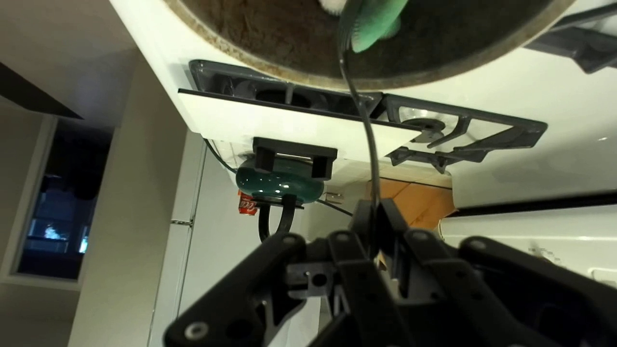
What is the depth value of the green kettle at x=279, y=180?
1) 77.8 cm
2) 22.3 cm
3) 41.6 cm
1)
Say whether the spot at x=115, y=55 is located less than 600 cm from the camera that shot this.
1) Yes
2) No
1)
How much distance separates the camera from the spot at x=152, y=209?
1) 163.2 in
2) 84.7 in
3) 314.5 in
2)
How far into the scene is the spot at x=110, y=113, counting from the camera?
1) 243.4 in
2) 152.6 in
2)
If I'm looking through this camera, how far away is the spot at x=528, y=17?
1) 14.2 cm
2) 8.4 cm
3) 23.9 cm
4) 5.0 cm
1)
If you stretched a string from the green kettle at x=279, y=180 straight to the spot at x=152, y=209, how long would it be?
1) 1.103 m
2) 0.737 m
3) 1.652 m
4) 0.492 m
3)
